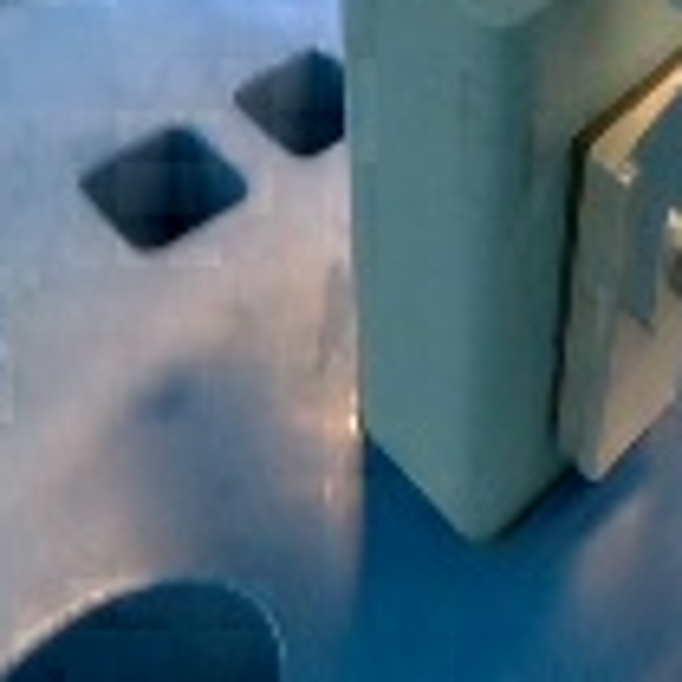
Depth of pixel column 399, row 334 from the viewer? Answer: 13.6 centimeters
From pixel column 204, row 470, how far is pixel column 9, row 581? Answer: 2.8 centimeters
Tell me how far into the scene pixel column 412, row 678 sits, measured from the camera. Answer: 12.5 centimeters
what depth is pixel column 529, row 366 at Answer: 13.0 centimeters
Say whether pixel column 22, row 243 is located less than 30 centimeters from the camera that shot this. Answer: yes
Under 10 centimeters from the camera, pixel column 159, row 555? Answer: no
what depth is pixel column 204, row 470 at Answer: 14.6 centimeters
